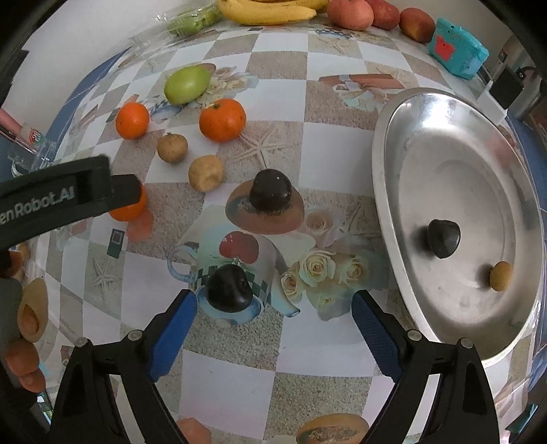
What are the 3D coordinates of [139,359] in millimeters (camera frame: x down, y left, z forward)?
(46, 49, 56)

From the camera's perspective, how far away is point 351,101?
15.3 centimetres

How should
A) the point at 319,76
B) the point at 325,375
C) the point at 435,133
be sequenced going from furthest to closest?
the point at 319,76 → the point at 435,133 → the point at 325,375

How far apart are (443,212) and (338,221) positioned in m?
0.09

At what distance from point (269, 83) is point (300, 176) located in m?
0.11

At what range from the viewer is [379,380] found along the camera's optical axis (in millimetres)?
105

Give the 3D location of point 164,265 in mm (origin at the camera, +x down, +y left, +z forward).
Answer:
(23, 79, 138)

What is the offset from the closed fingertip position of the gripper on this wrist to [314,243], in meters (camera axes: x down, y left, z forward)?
(-0.031, -0.026, 0.002)

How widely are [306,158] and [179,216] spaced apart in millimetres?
103

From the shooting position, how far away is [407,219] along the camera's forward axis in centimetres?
12.5

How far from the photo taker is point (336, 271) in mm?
126

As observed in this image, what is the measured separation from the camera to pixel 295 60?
172mm

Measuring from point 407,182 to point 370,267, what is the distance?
7.2 cm

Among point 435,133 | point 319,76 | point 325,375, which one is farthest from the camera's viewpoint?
point 319,76

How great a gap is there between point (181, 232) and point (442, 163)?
0.22m

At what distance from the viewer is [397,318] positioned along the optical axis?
0.376ft

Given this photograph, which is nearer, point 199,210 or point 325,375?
point 325,375

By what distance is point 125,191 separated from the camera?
9.0 cm

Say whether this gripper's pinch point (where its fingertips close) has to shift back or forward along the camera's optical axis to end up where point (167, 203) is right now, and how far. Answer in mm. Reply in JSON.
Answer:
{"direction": "forward", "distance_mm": 21}

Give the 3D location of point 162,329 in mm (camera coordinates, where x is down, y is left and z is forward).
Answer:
(40, 46, 73)

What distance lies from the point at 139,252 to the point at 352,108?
0.22 m

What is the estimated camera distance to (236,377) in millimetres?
117

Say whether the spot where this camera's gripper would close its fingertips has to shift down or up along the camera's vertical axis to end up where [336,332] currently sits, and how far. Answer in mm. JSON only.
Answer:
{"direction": "down", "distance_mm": 25}

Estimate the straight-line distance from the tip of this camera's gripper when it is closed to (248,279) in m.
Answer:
0.02

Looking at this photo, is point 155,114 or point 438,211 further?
point 155,114

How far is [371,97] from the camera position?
0.15 meters

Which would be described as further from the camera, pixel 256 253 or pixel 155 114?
pixel 155 114
